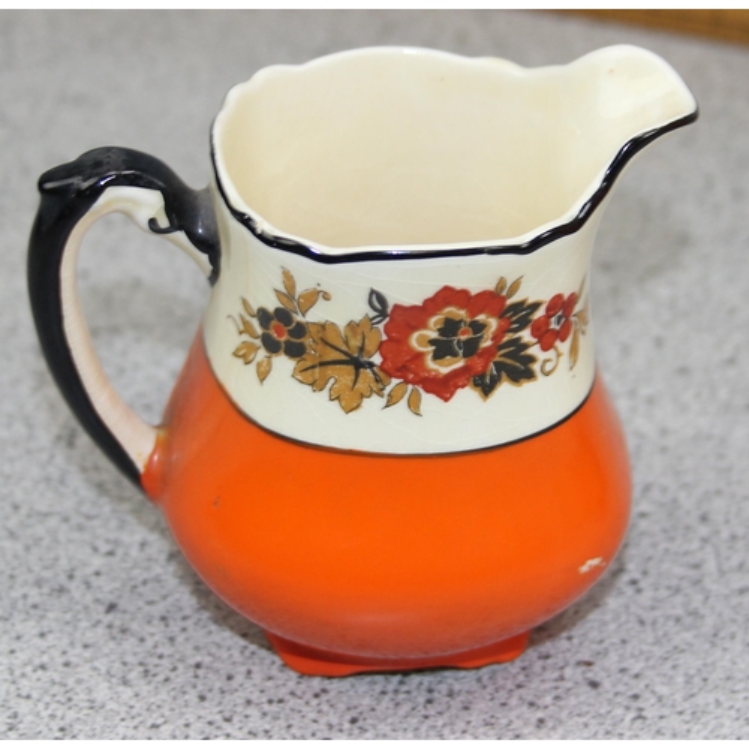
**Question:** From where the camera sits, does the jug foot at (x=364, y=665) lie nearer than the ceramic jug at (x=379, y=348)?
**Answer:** Nope

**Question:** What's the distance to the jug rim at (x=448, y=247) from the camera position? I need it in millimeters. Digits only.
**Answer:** 323

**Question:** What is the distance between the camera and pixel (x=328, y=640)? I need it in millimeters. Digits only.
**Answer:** 361

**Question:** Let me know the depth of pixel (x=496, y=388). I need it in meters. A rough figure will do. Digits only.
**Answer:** 0.34

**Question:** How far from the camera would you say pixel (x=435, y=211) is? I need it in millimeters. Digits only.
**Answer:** 403

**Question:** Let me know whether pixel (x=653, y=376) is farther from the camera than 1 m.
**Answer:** Nope

